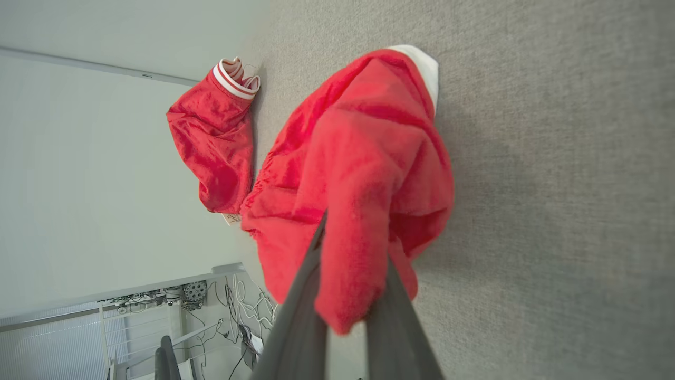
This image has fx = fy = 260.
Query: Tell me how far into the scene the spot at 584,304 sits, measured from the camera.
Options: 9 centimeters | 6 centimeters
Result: 9 centimeters
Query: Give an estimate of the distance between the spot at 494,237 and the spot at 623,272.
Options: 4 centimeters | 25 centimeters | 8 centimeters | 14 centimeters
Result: 4 centimeters
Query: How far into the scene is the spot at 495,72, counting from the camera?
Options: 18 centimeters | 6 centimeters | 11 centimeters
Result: 11 centimeters
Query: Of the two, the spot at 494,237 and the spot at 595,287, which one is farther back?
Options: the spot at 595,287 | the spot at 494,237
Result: the spot at 494,237
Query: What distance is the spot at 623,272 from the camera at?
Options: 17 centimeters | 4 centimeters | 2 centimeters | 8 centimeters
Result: 8 centimeters
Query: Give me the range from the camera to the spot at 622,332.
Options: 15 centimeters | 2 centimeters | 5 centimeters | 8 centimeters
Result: 8 centimeters
